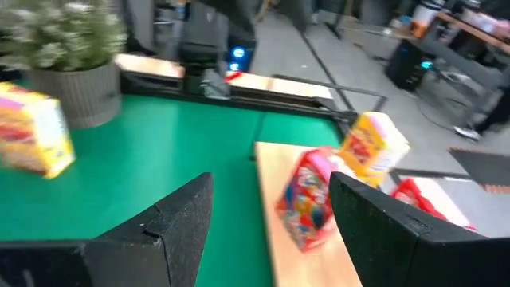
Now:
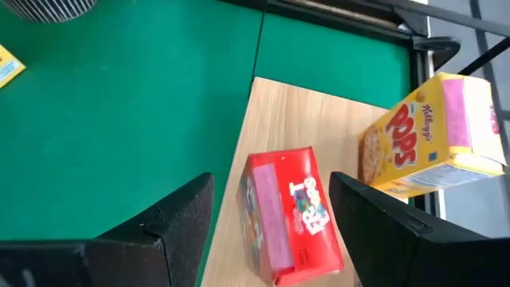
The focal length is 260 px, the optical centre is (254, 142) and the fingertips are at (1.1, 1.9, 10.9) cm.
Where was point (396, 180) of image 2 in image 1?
[365, 172]
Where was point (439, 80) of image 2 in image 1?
[366, 117]
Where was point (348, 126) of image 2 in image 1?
[325, 159]
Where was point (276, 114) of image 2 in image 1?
[278, 164]
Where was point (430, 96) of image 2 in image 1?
[364, 125]
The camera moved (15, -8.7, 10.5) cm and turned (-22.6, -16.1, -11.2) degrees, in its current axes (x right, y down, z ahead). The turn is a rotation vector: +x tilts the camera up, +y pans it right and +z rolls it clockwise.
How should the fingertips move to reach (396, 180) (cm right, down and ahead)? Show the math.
Same point in image 1: (365, 172)
Lens distortion: small
Corrected for the turn = (365, 172) rotated by (22.6, 16.1, 11.2) degrees = (470, 98)
Shift in y = 98 - 180 = -82 px
Pixels from centre = 98 - 142 = -44 px
Depth = (focal length * move down - pixels from centre * move ahead) / shift = (260 * (-8.7) - (-44) * 10.5) / (-82) = (-2262 - (-462)) / (-82) = -1800 / (-82) = 22.0 cm
Right of the camera ≈ 12.2 cm
Down from the camera ≈ 3.3 cm
From the fingertips = (right, down, depth) - fingertips = (12.2, 3.3, 22.0) - (1.1, 1.9, 10.9) = (11.1, 1.4, 11.1) cm
Between the fingers? no
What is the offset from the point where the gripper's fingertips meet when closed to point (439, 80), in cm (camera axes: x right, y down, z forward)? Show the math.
Same point in image 1: (366, 117)
Lens distortion: small
Corrected for the turn = (366, 117) rotated by (22.6, 16.1, 11.2) degrees = (506, 26)
Shift in x = 506 - 439 = 67 px
Pixels from centre = 506 - 254 = 252 px
Depth = (focal length * move right - pixels from centre * move ahead) / shift = (260 * 15 - 252 * 10.5) / 67 = (3900 - 2646) / 67 = 1254 / 67 = 18.7 cm
Right of the camera ≈ 13.6 cm
Down from the camera ≈ -4.5 cm
From the fingertips = (right, down, depth) - fingertips = (13.6, -4.5, 18.7) - (1.1, 1.9, 10.9) = (12.5, -6.4, 7.8) cm
Between the fingers? no
